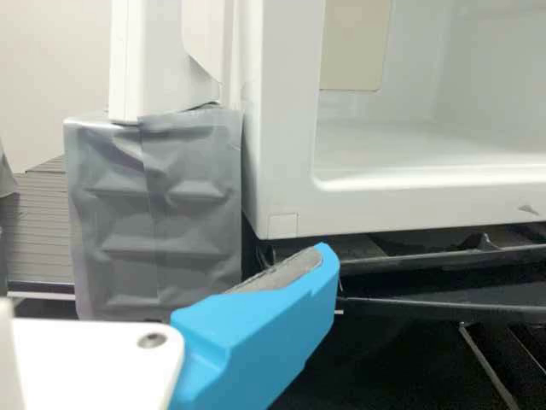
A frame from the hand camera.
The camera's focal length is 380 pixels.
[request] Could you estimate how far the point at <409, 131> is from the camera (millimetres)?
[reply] Looks like 450 mm.
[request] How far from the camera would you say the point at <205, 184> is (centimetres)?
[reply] 20.3 cm from the camera.
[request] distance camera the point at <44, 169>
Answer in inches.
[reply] 20.2 in.
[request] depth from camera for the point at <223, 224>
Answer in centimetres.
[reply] 21.4 cm or so.
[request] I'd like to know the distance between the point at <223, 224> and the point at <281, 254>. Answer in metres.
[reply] I get 0.048 m.
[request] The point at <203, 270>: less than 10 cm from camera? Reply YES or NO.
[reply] NO
